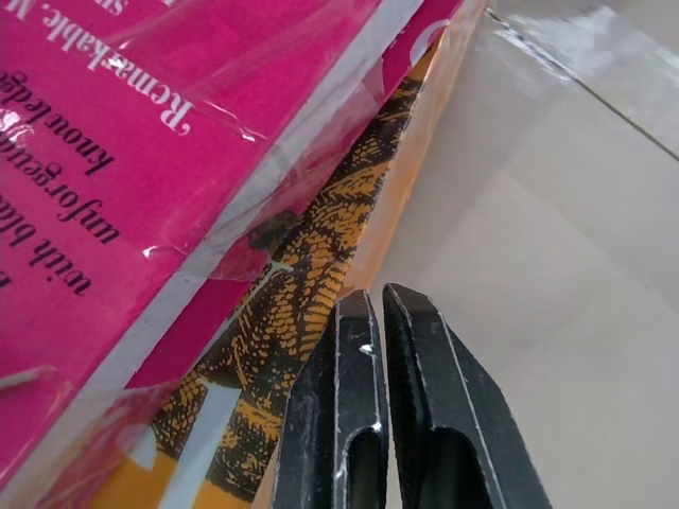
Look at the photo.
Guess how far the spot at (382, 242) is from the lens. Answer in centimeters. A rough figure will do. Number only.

12

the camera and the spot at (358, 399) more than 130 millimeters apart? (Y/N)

N

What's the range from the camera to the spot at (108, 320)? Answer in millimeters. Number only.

74

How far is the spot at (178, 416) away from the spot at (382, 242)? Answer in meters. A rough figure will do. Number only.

0.07

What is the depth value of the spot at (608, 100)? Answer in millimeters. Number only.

143

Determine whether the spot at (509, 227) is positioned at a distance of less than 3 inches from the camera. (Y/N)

N

